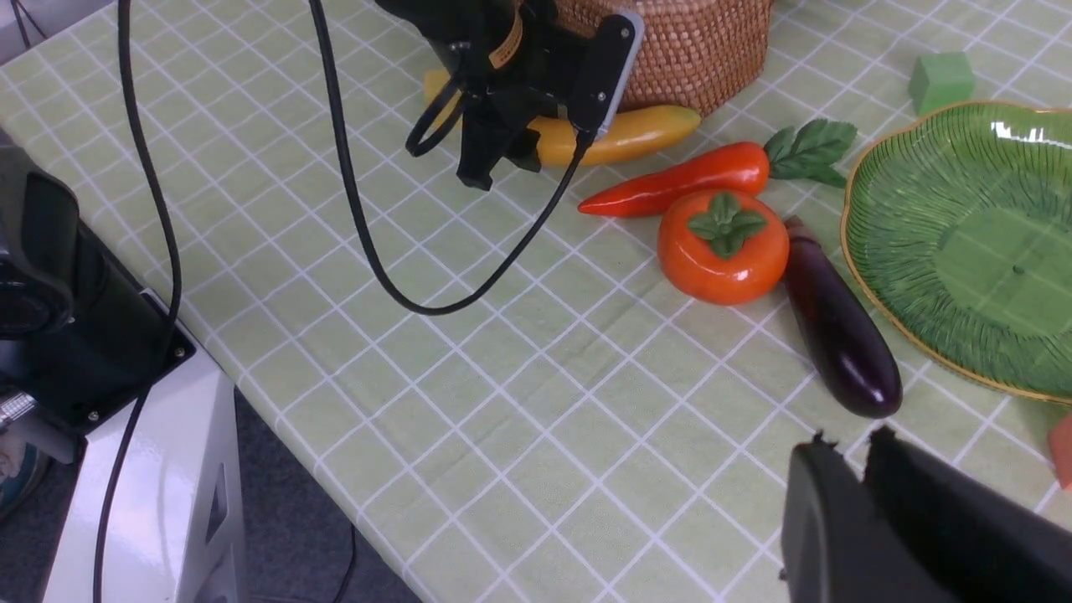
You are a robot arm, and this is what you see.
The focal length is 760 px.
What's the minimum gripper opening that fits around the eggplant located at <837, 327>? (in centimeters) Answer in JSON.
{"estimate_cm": 4.1}

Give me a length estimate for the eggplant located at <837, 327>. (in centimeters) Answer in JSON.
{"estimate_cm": 13.7}

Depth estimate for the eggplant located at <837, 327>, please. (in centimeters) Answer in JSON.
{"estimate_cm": 47.9}

